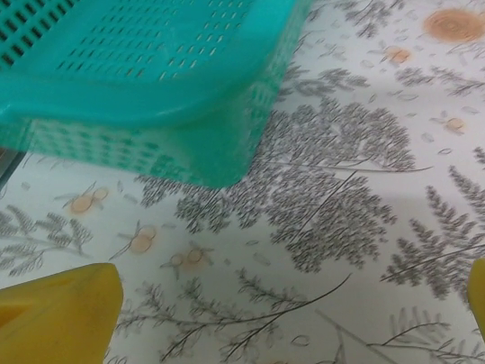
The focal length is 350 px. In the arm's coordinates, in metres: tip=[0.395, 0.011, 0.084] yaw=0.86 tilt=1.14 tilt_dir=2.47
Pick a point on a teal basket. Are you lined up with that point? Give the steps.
Teal basket: pixel (145, 43)
Spot straight below the gripper: (309, 332)
Gap right in the picture ≈ -0.121 m
Gap up in the picture ≈ 0.208 m
Picture right, in the arm's axes = (cos(yaw), sin(yaw)) = (cos(0.86), sin(0.86)) = (0.652, 0.758)
Picture up, in the arm's axes = (-sin(yaw), cos(yaw)) = (-0.758, 0.652)
Move = gap right · picture right + gap up · picture up = -0.121 · (0.652, 0.758) + 0.208 · (-0.758, 0.652) = (-0.237, 0.044) m
Goal = tip + move = (0.395, 0.011) + (-0.237, 0.044) = (0.158, 0.055) m
Length of the move = √((-0.237)² + 0.044²) = 0.241 m
Lined up (within 0.02 m)? 0.241 ≥ 0.02, so no
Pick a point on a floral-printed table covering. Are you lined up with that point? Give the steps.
Floral-printed table covering: pixel (413, 160)
Spot straight below the gripper: (309, 332)
Gap right in the picture ≈ 0.060 m
Gap up in the picture ≈ 0.081 m
Picture right, in the arm's axes = (cos(yaw), sin(yaw)) = (cos(0.86), sin(0.86)) = (0.652, 0.758)
Picture up, in the arm's axes = (-sin(yaw), cos(yaw)) = (-0.758, 0.652)
Move = gap right · picture right + gap up · picture up = 0.060 · (0.652, 0.758) + 0.081 · (-0.758, 0.652) = (-0.022, 0.098) m
Goal = tip + move = (0.395, 0.011) + (-0.022, 0.098) = (0.373, 0.109) m
Length of the move = √((-0.022)² + 0.098²) = 0.100 m
Lined up (within 0.02 m)? 0.100 ≥ 0.02, so no
